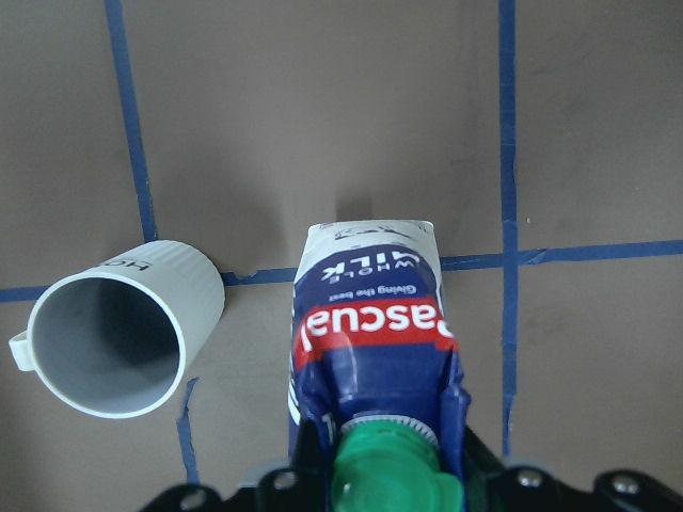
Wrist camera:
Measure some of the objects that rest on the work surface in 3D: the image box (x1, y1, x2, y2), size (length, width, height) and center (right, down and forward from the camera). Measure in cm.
1. white mug: [10, 240, 225, 418]; [8.4, 8.1, 9.8]; [-12.2, 3.5, 30.3] cm

